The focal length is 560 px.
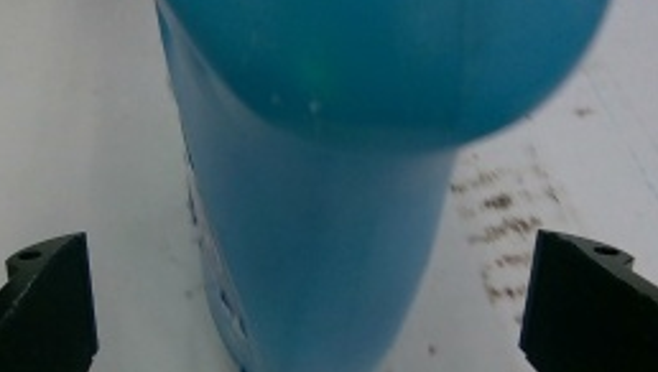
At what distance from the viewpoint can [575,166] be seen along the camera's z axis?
229 mm

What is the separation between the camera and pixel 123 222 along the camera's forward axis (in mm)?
197

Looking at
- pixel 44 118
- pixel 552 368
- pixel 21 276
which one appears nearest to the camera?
pixel 21 276

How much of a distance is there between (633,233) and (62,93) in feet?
0.754

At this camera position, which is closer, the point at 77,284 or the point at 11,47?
the point at 77,284

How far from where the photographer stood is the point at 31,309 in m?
0.073

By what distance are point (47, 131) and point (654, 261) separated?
0.234 metres

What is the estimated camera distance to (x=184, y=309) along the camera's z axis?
18.2cm

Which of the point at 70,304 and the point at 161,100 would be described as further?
the point at 161,100

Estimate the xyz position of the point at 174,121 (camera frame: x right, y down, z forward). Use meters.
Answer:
(-0.064, -0.027, 0.224)

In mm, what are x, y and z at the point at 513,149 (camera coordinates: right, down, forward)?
(71, -14, 231)

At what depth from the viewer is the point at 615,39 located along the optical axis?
0.269 meters

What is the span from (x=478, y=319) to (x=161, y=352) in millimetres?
106

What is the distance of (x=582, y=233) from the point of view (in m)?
0.213

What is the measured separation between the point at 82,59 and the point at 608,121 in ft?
0.728

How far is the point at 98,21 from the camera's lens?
0.250 m

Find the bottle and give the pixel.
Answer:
(322, 240)

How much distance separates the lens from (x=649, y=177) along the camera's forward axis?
0.229m
